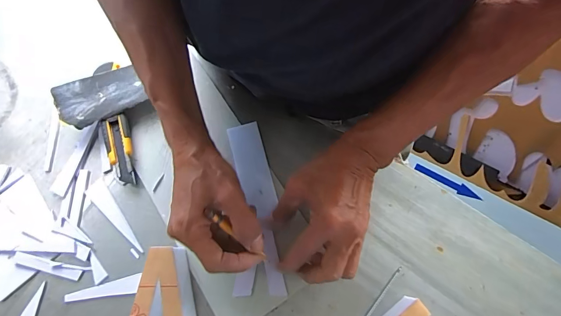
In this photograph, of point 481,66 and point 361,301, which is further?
point 361,301

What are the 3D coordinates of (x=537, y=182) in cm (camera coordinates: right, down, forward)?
(78.3, 7.4, 105.9)

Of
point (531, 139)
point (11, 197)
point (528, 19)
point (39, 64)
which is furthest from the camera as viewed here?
point (531, 139)

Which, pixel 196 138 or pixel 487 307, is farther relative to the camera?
pixel 487 307

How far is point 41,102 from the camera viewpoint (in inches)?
18.51

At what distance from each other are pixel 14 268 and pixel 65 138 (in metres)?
0.162

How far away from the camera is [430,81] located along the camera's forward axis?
306 mm

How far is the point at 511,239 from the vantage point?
0.393 metres

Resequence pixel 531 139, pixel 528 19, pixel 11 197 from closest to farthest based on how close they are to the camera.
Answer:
pixel 528 19 → pixel 11 197 → pixel 531 139

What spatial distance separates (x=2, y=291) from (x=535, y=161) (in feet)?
4.203

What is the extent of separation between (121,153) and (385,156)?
0.996 feet

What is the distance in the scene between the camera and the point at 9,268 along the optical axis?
1.302 feet

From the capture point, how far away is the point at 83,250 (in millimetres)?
397

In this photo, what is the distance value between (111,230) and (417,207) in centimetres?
35.9

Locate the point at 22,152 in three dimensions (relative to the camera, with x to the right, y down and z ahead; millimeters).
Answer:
(-328, -8, 443)

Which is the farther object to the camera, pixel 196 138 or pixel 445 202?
pixel 445 202

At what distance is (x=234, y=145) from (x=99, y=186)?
0.171m

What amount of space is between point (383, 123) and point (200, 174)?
0.174 metres

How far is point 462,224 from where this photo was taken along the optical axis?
0.398 meters

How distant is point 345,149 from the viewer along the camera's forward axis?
33.2cm

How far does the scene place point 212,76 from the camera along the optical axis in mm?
458

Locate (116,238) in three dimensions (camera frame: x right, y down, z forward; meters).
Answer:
(-0.191, 0.093, 0.407)

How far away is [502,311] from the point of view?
0.373m
